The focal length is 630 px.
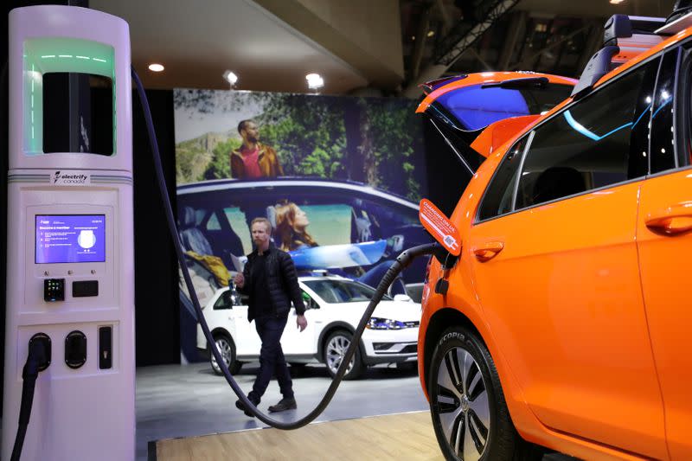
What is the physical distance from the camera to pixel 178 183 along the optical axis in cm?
990

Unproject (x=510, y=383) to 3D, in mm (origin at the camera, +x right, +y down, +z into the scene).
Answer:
(593, 551, 2271)

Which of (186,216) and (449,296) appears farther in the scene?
(186,216)

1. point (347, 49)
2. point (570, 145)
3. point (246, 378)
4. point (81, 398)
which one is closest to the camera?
point (570, 145)

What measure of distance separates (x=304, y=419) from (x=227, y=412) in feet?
8.72

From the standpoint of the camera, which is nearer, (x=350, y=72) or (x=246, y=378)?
(x=246, y=378)

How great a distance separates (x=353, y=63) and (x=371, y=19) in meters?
0.79

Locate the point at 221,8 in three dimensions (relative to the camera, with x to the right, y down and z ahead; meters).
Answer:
(-1.64, -2.93, 8.32)

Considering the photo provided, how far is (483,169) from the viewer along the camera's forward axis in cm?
283

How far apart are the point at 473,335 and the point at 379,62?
8.31 meters

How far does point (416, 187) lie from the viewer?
35.9 feet

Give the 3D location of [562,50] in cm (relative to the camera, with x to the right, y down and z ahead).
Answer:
(495, -411, 1440)

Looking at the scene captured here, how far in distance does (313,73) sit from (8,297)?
339 inches

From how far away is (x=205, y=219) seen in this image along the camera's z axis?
9.93m

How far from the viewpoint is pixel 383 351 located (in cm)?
710

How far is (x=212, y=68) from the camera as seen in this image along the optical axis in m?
10.7

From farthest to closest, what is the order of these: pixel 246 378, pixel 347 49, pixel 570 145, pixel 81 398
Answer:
1. pixel 347 49
2. pixel 246 378
3. pixel 81 398
4. pixel 570 145

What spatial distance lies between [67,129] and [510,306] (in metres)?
2.82

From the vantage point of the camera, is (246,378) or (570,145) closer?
(570,145)

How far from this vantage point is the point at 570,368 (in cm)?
197

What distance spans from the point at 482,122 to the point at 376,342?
4377 millimetres

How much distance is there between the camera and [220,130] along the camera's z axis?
1012 cm

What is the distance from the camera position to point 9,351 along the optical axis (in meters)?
2.85
